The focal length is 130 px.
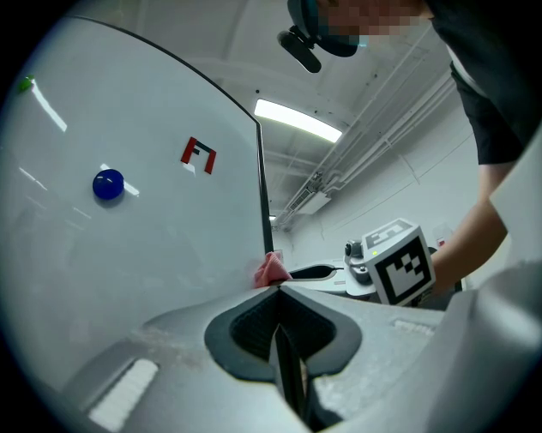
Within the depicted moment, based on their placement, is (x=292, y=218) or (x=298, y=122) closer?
(x=298, y=122)

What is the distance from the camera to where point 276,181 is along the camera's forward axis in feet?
10.413

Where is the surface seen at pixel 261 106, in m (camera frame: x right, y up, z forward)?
(-0.112, 1.201, 1.187)

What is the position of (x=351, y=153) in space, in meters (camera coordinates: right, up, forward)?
(1.634, 1.316, 2.279)

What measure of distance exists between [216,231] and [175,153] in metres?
0.114

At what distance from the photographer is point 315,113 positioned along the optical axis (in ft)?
6.348

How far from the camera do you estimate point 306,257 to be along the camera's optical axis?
4071mm

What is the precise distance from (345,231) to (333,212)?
2.070ft

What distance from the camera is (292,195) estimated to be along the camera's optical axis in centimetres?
371.4

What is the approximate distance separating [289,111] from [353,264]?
66.52 inches

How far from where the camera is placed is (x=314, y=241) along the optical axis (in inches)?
149.74

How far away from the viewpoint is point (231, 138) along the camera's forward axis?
9.92 inches

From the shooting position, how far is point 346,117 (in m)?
1.958

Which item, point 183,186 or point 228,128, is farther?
point 228,128

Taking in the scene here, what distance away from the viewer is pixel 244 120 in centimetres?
33.9

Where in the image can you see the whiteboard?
(126, 186)

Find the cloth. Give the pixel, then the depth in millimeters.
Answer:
(271,269), 164 millimeters

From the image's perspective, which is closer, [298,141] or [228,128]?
[228,128]

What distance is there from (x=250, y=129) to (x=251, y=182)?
21.6cm
